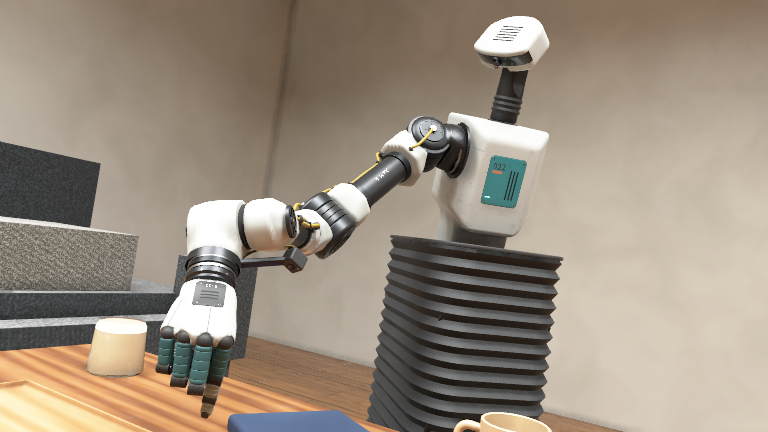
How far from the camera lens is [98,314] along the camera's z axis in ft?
5.403

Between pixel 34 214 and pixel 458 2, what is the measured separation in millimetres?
2736

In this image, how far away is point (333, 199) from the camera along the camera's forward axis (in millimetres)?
1038

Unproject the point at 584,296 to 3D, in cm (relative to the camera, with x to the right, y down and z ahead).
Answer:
(109.7, 44.0, 303.5)

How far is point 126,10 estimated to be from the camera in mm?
3130

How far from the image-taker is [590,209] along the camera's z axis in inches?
121.08

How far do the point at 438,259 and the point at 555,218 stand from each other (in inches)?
86.33

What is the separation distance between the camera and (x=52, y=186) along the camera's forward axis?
7.663 ft

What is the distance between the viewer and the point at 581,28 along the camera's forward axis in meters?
3.223

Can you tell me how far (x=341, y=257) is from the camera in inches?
151.10

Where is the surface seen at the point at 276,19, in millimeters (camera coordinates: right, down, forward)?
(-812, -1484, 4191)

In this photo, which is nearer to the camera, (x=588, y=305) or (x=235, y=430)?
(x=235, y=430)

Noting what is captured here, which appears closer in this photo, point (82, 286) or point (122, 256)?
point (82, 286)

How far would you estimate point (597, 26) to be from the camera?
3.179 metres

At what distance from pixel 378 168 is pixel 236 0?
3212 mm

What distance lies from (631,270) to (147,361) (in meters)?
2.550

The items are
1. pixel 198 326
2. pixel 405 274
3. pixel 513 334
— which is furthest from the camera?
pixel 405 274

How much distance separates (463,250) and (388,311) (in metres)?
0.369

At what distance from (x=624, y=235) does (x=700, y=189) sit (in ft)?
1.406

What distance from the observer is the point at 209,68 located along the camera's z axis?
3676 millimetres

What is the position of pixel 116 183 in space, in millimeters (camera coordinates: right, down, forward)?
(-1526, -185, 3165)

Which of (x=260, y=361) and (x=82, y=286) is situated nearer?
(x=82, y=286)

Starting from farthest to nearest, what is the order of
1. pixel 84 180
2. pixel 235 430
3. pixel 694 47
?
pixel 694 47
pixel 84 180
pixel 235 430
